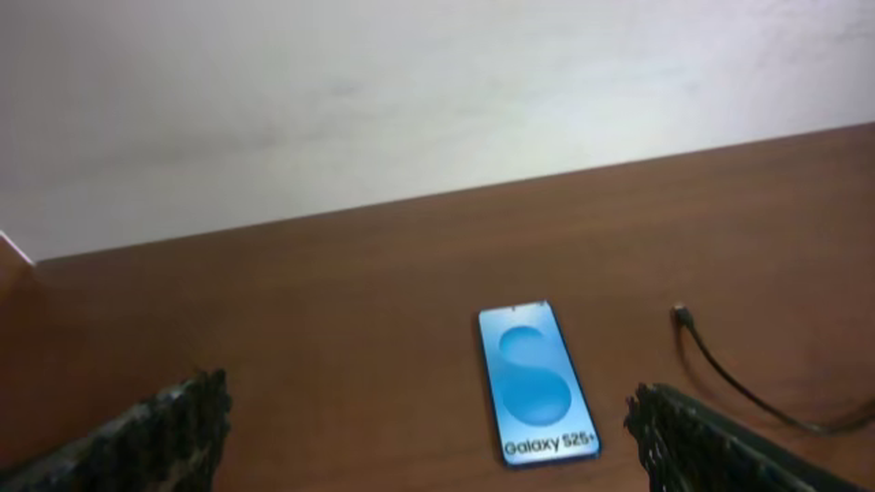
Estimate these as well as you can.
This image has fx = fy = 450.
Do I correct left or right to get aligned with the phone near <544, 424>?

Right, as far as I can tell.

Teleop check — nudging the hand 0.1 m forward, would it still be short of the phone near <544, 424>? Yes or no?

Yes

